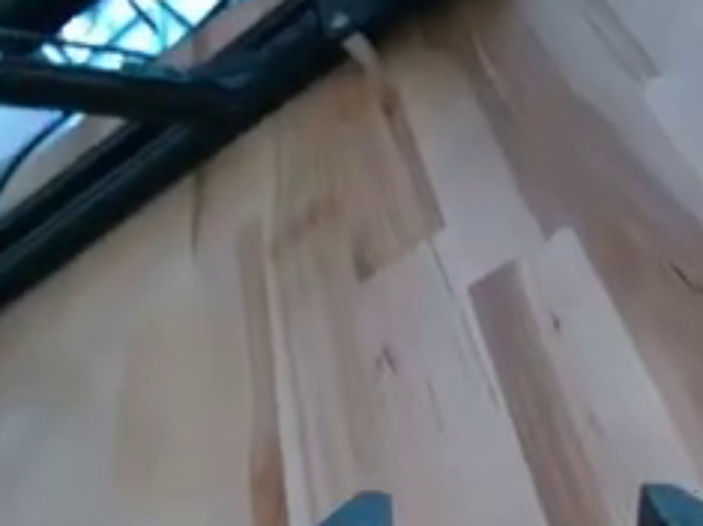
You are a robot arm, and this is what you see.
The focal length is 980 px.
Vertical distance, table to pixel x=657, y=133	0.000 m.
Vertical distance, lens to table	0.221 m.
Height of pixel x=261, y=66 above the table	0.019 m.
